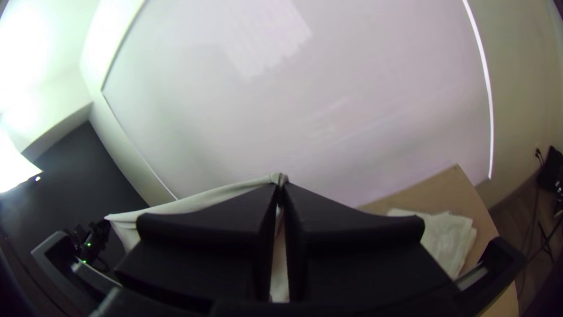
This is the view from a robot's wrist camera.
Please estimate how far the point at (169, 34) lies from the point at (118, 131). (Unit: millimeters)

Around 827 millimeters.

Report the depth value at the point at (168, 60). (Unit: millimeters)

Around 736 millimeters.

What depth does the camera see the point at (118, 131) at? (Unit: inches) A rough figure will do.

Around 41 inches.

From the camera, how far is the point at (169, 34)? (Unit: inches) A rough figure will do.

Around 27 inches.

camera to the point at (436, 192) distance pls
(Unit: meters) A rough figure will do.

Around 0.53 meters.

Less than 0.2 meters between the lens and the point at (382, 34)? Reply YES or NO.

NO.

